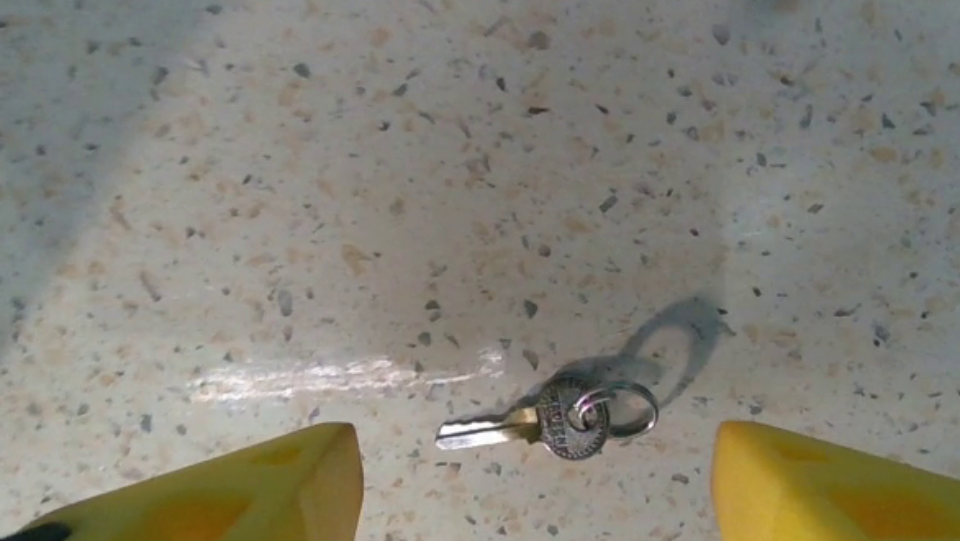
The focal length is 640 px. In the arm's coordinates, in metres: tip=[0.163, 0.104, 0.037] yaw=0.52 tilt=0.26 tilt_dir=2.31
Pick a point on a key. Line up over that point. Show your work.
Key: pixel (549, 420)
Going straight down, the gripper lands at: (543, 370)
Gap right in the picture ≈ 0.001 m
Gap up in the picture ≈ -0.009 m
Picture right, in the arm's axes = (cos(yaw), sin(yaw)) = (cos(0.52), sin(0.52)) = (0.868, 0.497)
Picture up, in the arm's axes = (-sin(yaw), cos(yaw)) = (-0.497, 0.868)
Move = gap right * picture right + gap up * picture up = 0.001 * (0.868, 0.497) + (-0.009) * (-0.497, 0.868) = (0.005, -0.007) m
Target = tip + move = (0.163, 0.104) + (0.005, -0.007) = (0.168, 0.097) m
Distance to move = sqrt(0.005^2 + (-0.007)^2) = 0.009 m
Lined up already (within 0.02 m)? 0.009 < 0.02, so yes
